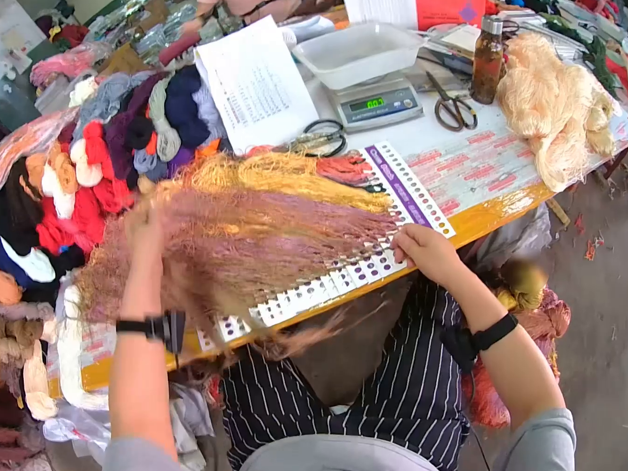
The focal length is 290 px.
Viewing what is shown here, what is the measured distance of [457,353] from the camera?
0.340 meters

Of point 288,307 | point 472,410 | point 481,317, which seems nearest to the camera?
point 481,317

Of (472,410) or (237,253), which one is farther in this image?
(472,410)

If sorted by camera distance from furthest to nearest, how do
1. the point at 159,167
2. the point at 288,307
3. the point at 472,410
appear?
the point at 472,410, the point at 159,167, the point at 288,307

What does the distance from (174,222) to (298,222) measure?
0.847 ft

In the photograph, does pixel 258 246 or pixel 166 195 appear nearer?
pixel 258 246

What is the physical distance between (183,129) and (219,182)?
14.0 cm

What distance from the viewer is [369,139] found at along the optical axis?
584 mm

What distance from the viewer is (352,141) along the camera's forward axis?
0.590 meters

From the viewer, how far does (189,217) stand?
537 millimetres

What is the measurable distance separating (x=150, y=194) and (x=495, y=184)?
0.707 m

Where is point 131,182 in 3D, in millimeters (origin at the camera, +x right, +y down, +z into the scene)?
(-388, -120, 521)

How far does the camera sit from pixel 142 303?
314mm

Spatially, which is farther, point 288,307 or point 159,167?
point 159,167

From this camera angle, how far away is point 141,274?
1.053ft

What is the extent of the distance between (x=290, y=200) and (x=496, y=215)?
0.380 metres

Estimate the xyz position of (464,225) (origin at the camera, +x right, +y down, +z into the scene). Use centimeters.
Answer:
(25.9, -2.0, 44.9)

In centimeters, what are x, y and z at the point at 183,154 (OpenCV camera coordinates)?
(-27.2, -17.3, 54.3)

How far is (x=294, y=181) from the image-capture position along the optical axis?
541 mm

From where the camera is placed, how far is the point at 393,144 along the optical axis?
56.5cm

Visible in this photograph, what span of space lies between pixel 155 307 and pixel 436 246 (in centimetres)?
38.9

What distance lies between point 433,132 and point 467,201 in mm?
190

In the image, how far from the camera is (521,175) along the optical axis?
0.466m
